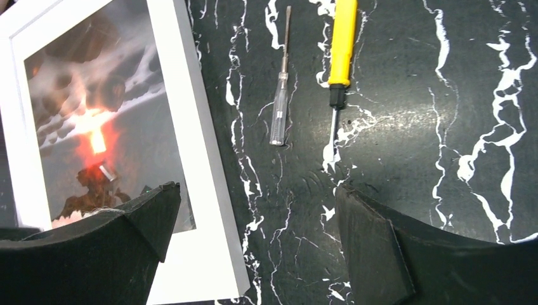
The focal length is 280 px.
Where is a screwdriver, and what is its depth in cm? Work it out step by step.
Location: (342, 69)
Endpoints: (328, 79), (350, 81)
Size in pixels = √((350 - 328)² + (81 - 79)²) = 22 px
Actual size ≈ 1.9 cm
Depth = focal length × actual size / size in pixels = 280 × 1.9 / 22 = 24.2 cm
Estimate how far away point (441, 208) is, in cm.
22.2
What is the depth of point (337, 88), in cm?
23.7
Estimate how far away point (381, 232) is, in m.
0.087
